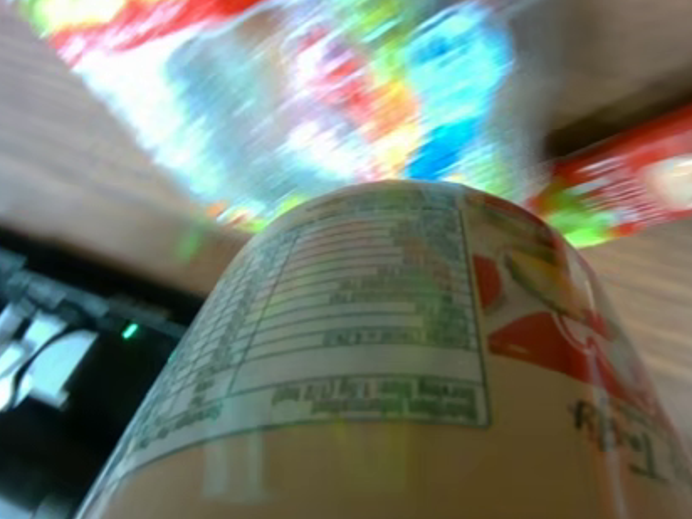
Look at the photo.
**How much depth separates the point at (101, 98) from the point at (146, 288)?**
17.8 cm.

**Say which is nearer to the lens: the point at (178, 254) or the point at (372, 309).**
The point at (372, 309).

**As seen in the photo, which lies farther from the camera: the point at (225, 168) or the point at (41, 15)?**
The point at (225, 168).

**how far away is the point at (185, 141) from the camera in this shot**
15.5 cm.

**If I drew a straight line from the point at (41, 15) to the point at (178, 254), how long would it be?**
19.4 cm.

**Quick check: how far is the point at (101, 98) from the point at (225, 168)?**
8.6 cm.

